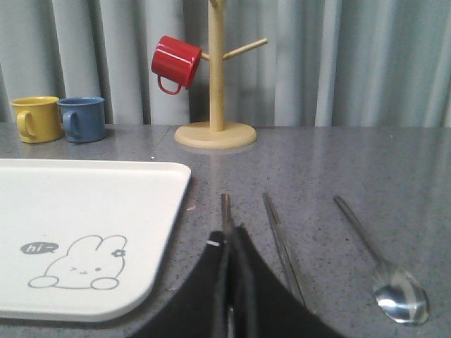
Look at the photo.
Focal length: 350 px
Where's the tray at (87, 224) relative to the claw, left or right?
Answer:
Left.
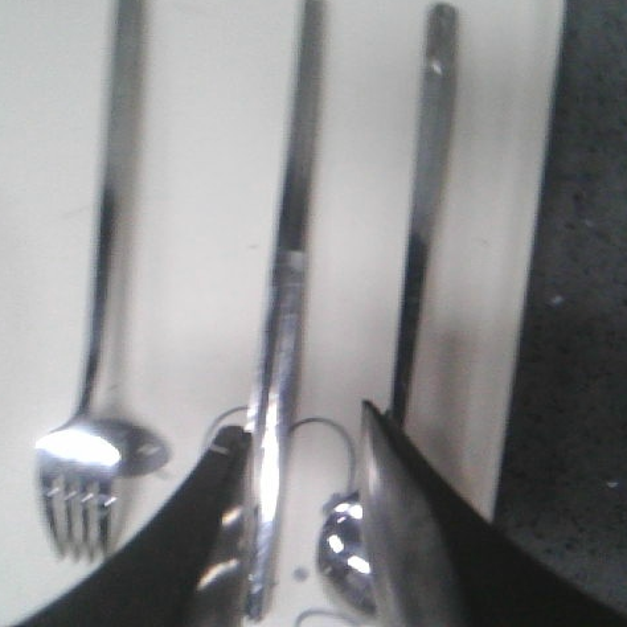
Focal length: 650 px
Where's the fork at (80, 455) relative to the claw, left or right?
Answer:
Left.
